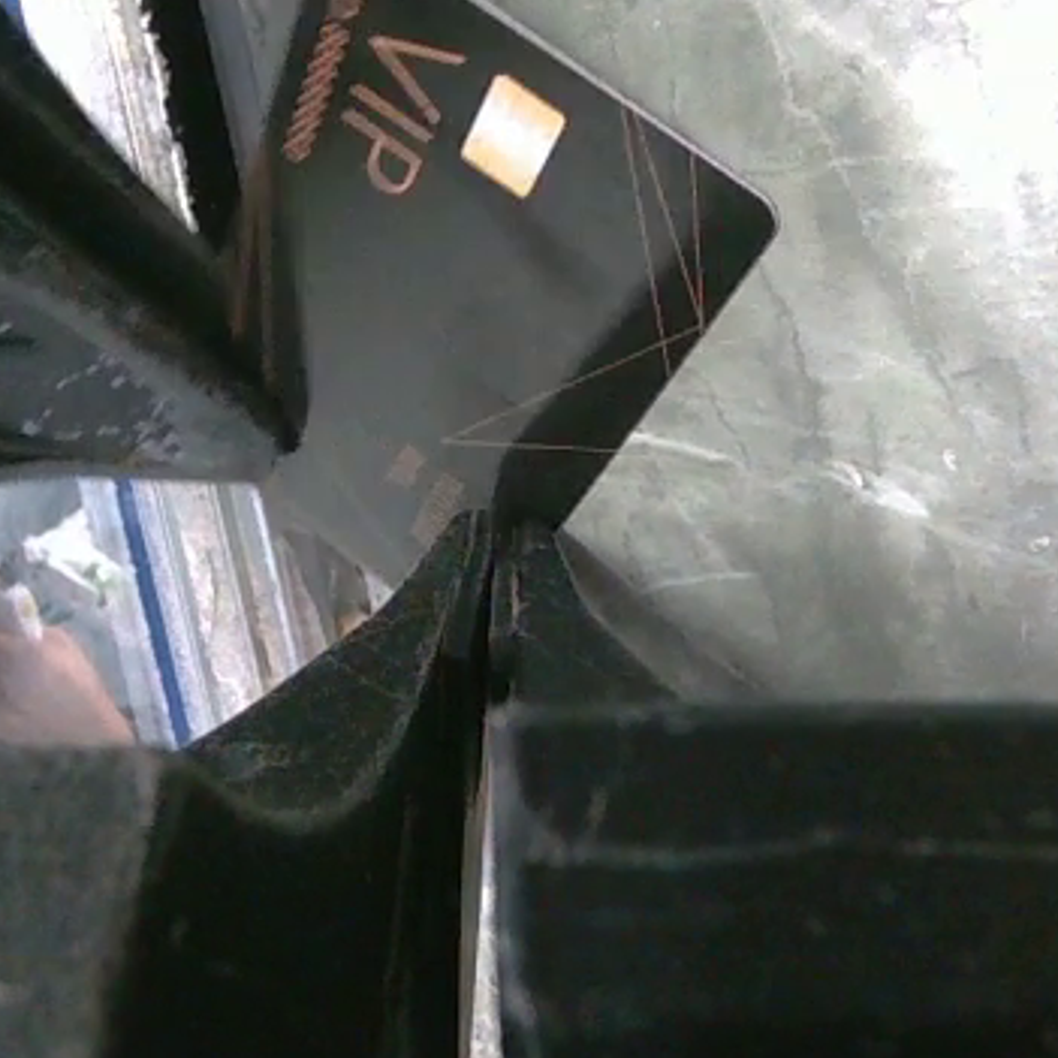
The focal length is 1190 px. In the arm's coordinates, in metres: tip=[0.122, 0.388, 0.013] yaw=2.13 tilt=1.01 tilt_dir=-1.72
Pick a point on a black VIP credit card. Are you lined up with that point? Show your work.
Black VIP credit card: pixel (486, 257)
Going straight down, the gripper lands at: (538, 521)
Offset right in the picture ~ -0.008 m
Offset up in the picture ~ 0.033 m
Picture right, in the arm's axes = (cos(yaw), sin(yaw)) = (cos(2.13), sin(2.13)) = (-0.531, 0.848)
Picture up, in the arm's axes = (-sin(yaw), cos(yaw)) = (-0.848, -0.531)
Move = offset right * picture right + offset up * picture up = -0.008 * (-0.531, 0.848) + 0.033 * (-0.848, -0.531) = (-0.024, -0.024) m
Goal = tip + move = (0.122, 0.388) + (-0.024, -0.024) = (0.098, 0.364) m
Distance to move = sqrt((-0.024)**2 + (-0.024)**2) = 0.034 m
Lined up (within 0.02 m)? 0.034 >= 0.02, so no
